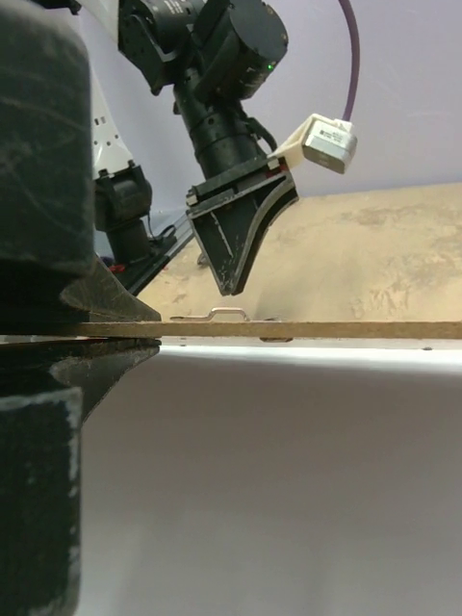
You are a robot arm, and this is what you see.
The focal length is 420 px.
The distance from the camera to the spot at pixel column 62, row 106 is 33 millimetres.
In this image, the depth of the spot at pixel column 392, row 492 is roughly 251 millimetres.
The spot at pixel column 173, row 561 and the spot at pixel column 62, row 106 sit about 264 millimetres from each other.
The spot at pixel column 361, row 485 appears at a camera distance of 260 millimetres.
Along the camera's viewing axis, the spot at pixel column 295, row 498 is 260 millimetres out.
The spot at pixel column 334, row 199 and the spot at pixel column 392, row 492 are 632 millimetres apart.
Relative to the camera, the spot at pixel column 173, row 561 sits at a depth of 237 millimetres.
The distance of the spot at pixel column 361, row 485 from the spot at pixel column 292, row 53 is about 729 millimetres.
